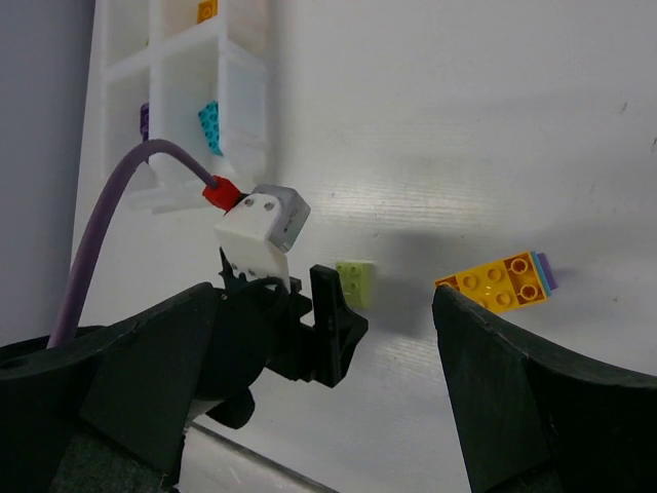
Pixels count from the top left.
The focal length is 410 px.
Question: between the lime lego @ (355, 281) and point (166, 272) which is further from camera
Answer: Point (166, 272)

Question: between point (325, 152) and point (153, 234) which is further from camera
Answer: Point (153, 234)

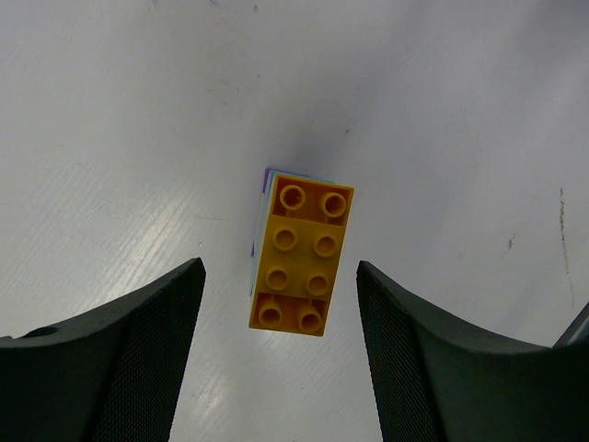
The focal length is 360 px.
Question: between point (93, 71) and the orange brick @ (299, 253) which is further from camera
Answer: Point (93, 71)

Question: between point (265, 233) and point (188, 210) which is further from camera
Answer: Point (188, 210)

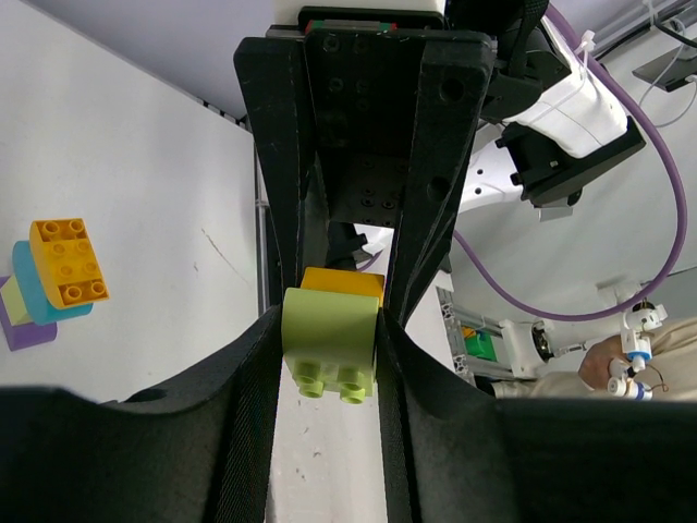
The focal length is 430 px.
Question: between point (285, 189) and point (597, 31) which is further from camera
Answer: Point (597, 31)

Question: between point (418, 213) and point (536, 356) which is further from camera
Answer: Point (536, 356)

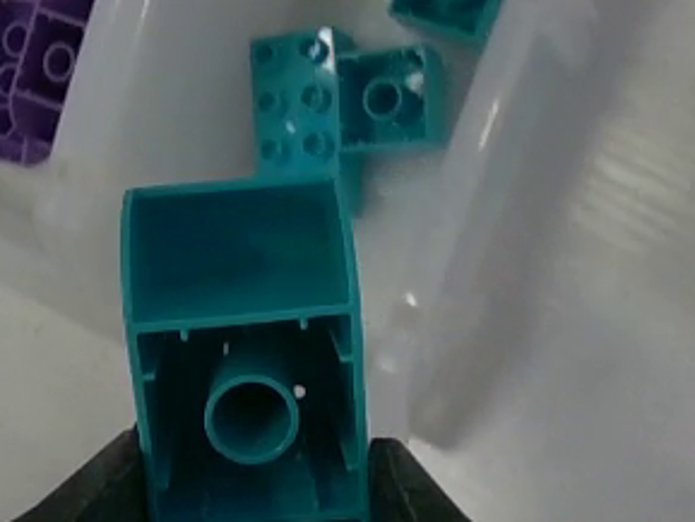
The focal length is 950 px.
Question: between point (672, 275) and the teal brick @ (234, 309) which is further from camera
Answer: Point (672, 275)

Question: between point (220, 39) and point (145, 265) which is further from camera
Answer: Point (220, 39)

